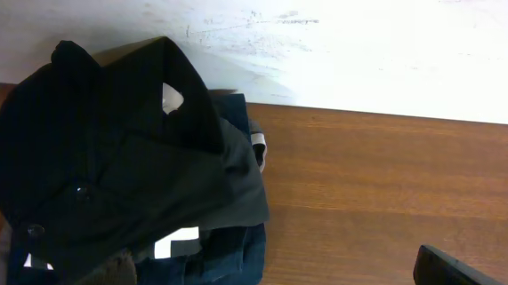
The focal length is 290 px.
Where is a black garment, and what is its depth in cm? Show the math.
Location: (113, 176)
Endpoints: (93, 59), (142, 246)
Size in the image = sqrt((142 - 93)^2 + (246 - 59)^2) = 193 px
Actual size ≈ 18.6 cm
Depth = focal length * actual size / size in the image = 290 * 18.6 / 193 = 27.9 cm
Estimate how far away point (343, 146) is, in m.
0.420
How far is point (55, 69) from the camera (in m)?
0.262
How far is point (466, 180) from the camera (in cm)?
41.6
